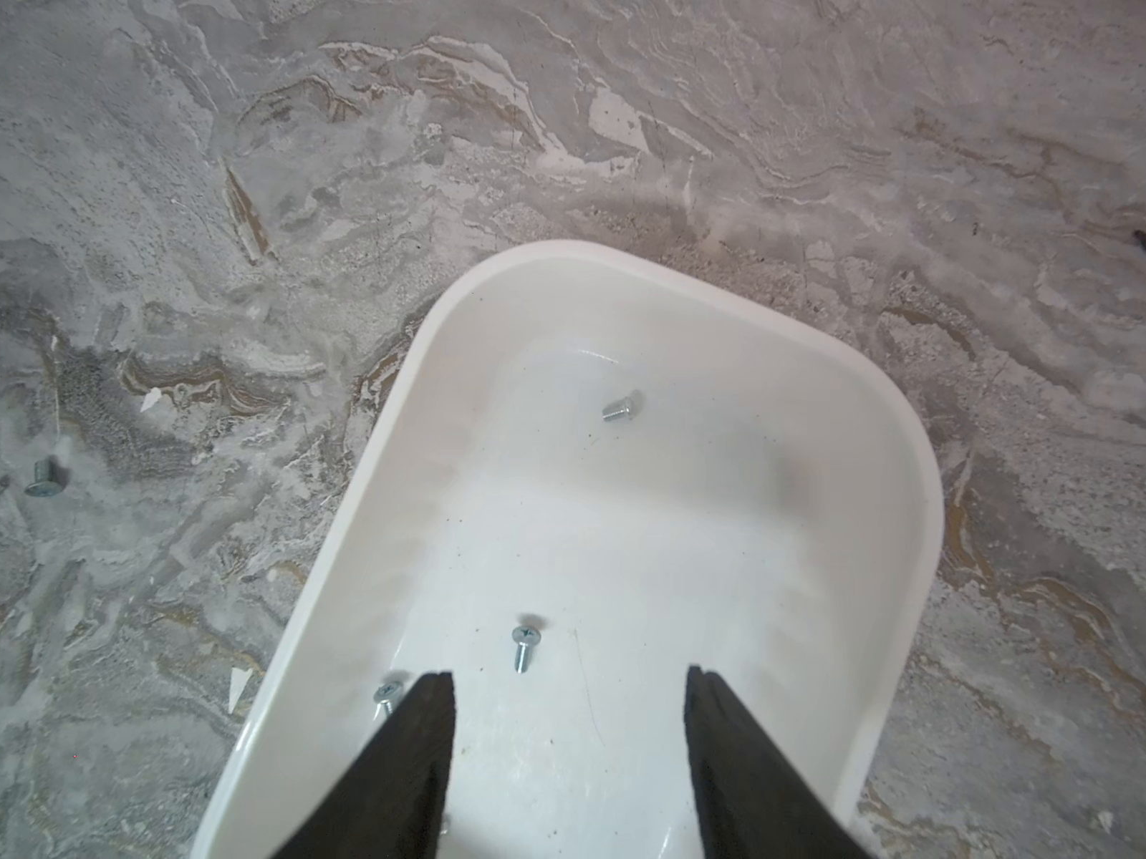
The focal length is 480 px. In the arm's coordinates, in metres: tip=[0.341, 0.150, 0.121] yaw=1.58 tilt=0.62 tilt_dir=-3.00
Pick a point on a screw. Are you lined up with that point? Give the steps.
Screw: pixel (526, 636)
Going straight down, the gripper lands at: (600, 593)
Error right in the picture: about -0.031 m
Error up in the picture: about -0.016 m
Picture right, in the arm's axes = (cos(yaw), sin(yaw)) = (cos(1.58), sin(1.58)) = (-0.009, 1.000)
Picture up, in the arm's axes = (-sin(yaw), cos(yaw)) = (-1.000, -0.009)
Move = error right * picture right + error up * picture up = -0.031 * (-0.009, 1.000) + (-0.016) * (-1.000, -0.009) = (0.016, -0.031) m
Goal = tip + move = (0.341, 0.150) + (0.016, -0.031) = (0.357, 0.119) m
Distance to move = sqrt(0.016^2 + (-0.031)^2) = 0.035 m
Lined up (within 0.02 m)? 0.035 >= 0.02, so no
